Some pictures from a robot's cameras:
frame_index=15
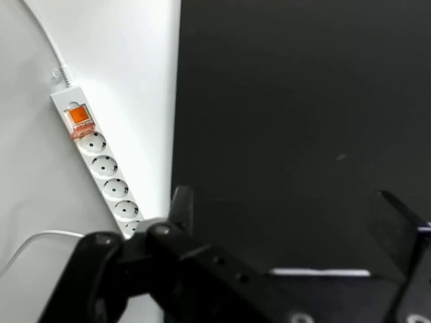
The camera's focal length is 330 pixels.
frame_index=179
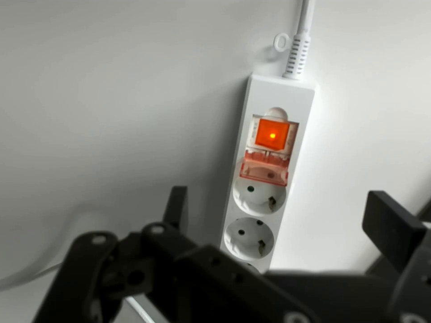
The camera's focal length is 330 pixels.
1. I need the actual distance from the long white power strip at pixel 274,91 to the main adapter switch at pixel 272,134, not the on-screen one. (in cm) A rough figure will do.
I'd say 3 centimeters.
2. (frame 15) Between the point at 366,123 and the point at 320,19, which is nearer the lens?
It looks like the point at 320,19 is nearer.
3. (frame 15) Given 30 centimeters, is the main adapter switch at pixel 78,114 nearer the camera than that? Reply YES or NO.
NO.
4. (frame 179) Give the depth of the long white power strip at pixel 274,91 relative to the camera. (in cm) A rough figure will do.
I'd estimate 22 centimeters.
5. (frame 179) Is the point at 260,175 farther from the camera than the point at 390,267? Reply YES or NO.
NO.
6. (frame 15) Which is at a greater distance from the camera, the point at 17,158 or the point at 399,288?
I think the point at 17,158.
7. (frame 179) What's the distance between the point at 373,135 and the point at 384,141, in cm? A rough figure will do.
Close to 1 centimeter.
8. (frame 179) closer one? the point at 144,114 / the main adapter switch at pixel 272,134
The main adapter switch at pixel 272,134 is closer.
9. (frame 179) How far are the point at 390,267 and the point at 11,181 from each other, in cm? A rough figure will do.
They're about 37 centimeters apart.
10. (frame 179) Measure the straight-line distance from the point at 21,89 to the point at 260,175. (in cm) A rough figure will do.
Just about 23 centimeters.
